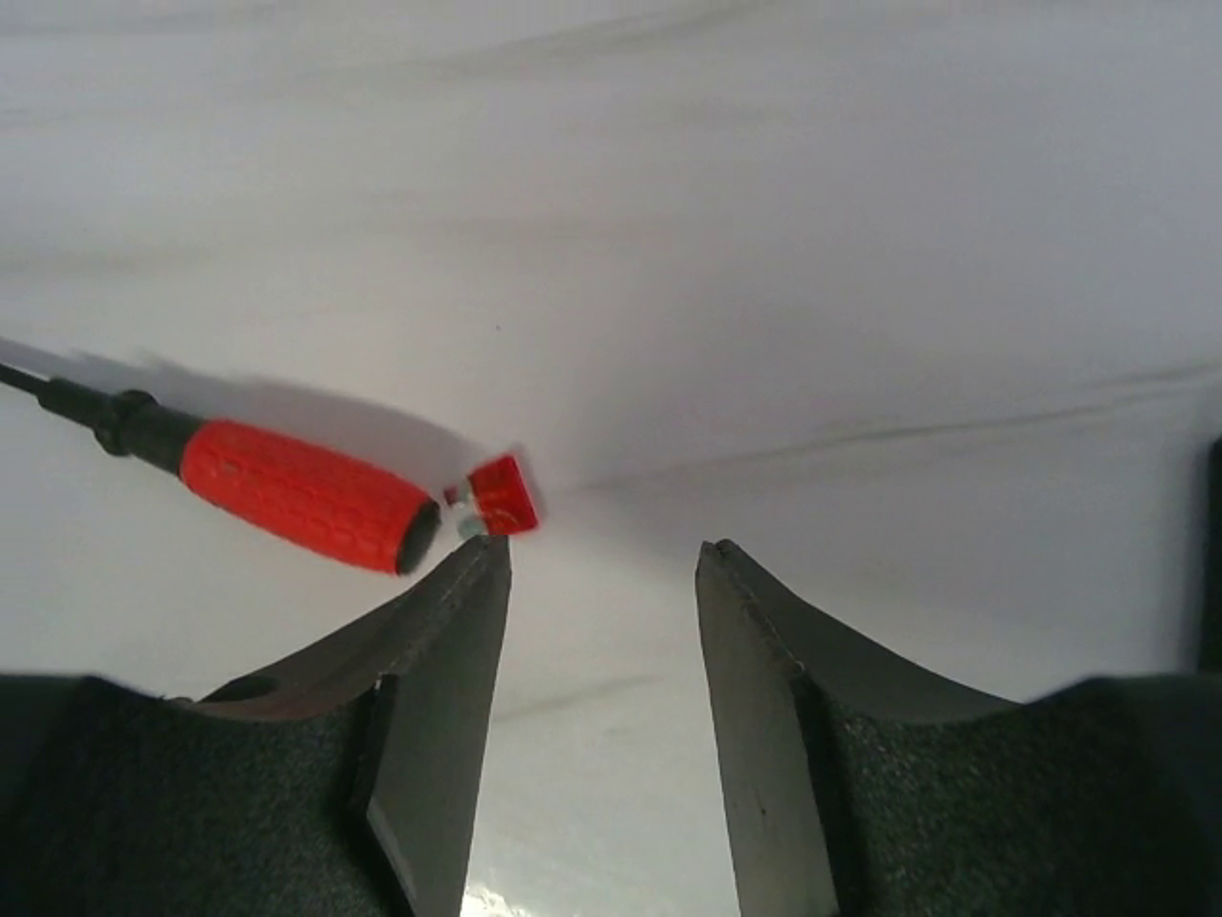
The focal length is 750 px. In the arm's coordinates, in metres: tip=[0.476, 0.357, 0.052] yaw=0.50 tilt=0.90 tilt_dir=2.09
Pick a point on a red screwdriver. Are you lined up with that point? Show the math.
Red screwdriver: pixel (340, 507)
Spot straight below the gripper: (598, 540)
Gap right in the image ≈ -0.055 m
Gap up in the image ≈ 0.010 m
Image right, in the arm's axes = (cos(yaw), sin(yaw)) = (cos(0.50), sin(0.50)) = (0.878, 0.479)
Image up, in the arm's axes = (-sin(yaw), cos(yaw)) = (-0.479, 0.878)
Move = gap right × image right + gap up × image up = -0.055 × (0.878, 0.479) + 0.010 × (-0.479, 0.878) = (-0.053, -0.018) m
Target = tip + move = (0.476, 0.357) + (-0.053, -0.018) = (0.423, 0.339) m
Length of the move = √((-0.053)² + (-0.018)²) = 0.056 m
Lined up (within 0.02 m)? 0.056 ≥ 0.02, so no
